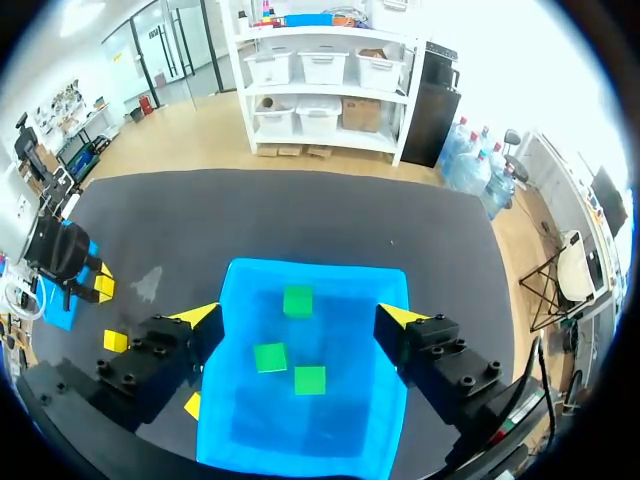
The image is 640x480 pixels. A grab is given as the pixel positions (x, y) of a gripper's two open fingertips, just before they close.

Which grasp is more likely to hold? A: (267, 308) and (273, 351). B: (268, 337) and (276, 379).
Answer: B

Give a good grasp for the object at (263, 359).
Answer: [[266, 330], [280, 385]]

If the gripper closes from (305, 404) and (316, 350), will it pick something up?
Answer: Yes

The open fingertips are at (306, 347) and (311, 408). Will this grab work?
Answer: Yes

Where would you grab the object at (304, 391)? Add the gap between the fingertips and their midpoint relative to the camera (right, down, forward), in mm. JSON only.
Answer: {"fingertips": [[305, 345], [316, 410]], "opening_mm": 76, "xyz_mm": [3, 149, 180]}

